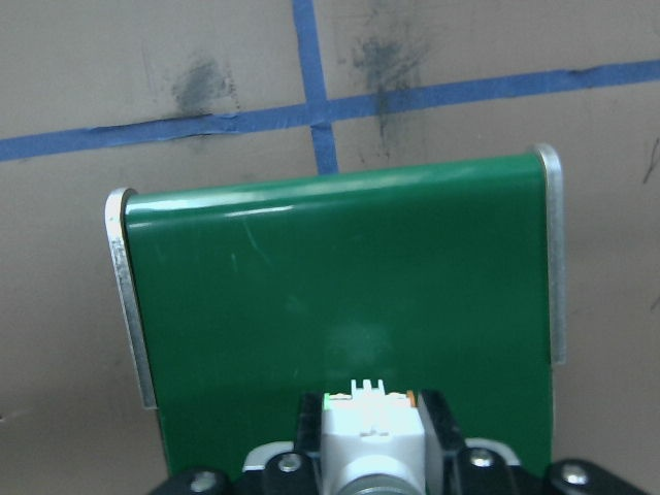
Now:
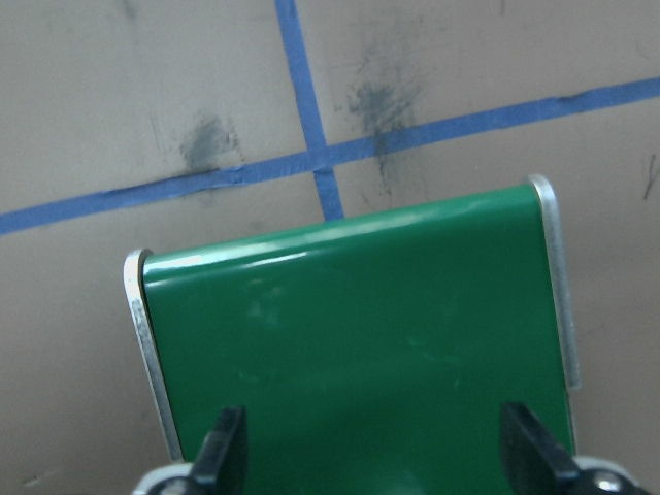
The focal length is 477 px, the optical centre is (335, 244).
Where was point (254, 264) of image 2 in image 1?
[244, 213]
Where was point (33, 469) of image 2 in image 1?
[0, 411]
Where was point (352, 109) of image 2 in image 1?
[356, 64]
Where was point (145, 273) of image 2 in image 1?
[128, 213]
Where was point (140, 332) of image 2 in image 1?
[119, 273]
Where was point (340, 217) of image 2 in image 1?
[336, 174]
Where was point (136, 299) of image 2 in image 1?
[117, 239]
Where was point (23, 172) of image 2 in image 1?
[3, 101]
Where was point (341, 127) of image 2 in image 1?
[344, 81]
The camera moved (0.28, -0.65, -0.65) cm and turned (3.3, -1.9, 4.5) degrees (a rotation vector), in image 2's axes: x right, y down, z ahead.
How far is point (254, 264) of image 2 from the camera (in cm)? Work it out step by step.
In image 1: (244, 213)
Lens distortion: small
Corrected for the turn = (244, 213) rotated by (-3.3, 1.9, -4.5) degrees = (259, 247)
Parallax in y = 247 − 264 = -17 px
Pixels from centre = 247 − 244 = 3 px
Depth = (focal length × move down − pixels from centre × move ahead) ÷ parallax = (477 × (-0.65) − 3 × (-0.65)) ÷ (-17) = (-310.05 − (-1.95)) ÷ (-17) = -308.1 ÷ (-17) = 18.1 cm
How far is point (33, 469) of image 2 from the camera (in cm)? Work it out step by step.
In image 1: (0, 411)
Lens distortion: small
Corrected for the turn = (0, 411) rotated by (-3.3, 1.9, -4.5) degrees = (31, 464)
Parallax in y = 464 − 469 = -5 px, too small to triangulate
Depth ≈ 26.2 cm
